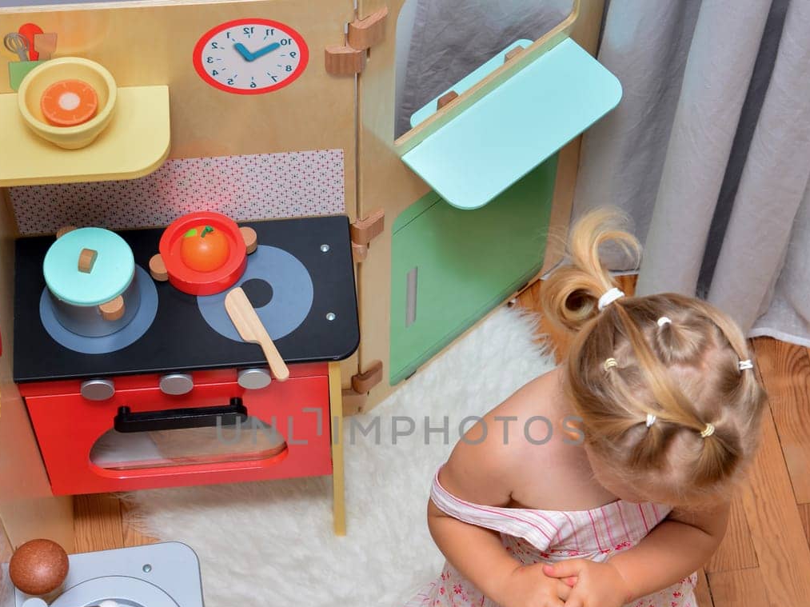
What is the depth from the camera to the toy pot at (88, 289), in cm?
132.7
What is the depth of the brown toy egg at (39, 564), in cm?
109.3
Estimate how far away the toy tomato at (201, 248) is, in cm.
137.4
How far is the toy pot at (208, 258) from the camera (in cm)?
138.2
